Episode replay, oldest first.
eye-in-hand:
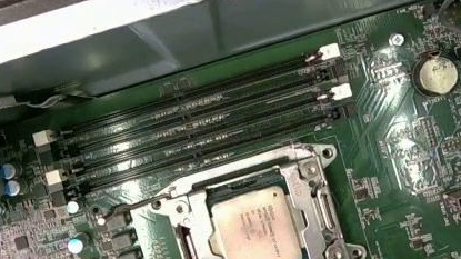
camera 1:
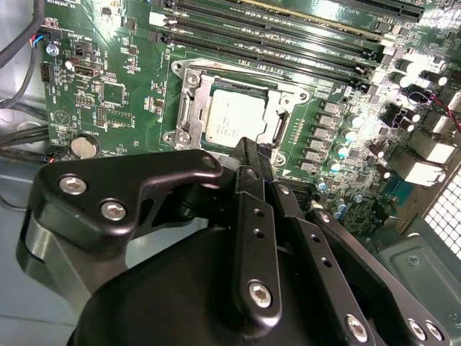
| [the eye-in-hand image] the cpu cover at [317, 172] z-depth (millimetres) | 226 |
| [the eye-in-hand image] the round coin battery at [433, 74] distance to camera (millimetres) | 227 |
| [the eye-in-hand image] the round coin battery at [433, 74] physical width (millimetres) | 24 |
